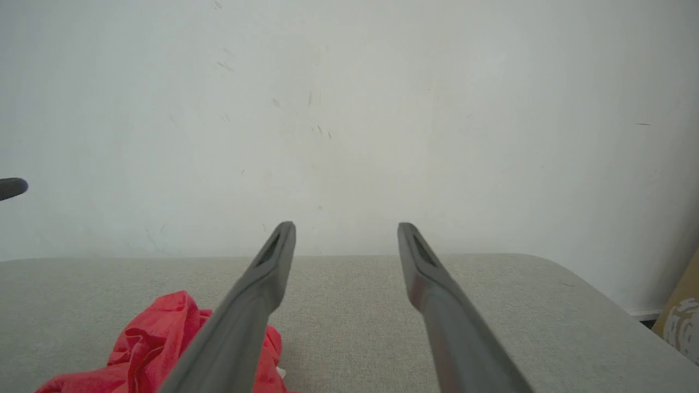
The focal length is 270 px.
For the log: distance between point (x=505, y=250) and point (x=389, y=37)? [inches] 20.3in.
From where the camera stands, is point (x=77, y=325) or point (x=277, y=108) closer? Point (x=77, y=325).
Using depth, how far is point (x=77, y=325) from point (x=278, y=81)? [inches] 17.7in.
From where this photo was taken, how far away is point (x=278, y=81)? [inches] 19.4in.
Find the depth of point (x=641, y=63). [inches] 18.6in.
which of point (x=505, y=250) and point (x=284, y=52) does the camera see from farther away Point (x=505, y=250).
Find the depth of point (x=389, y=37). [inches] 18.5in.
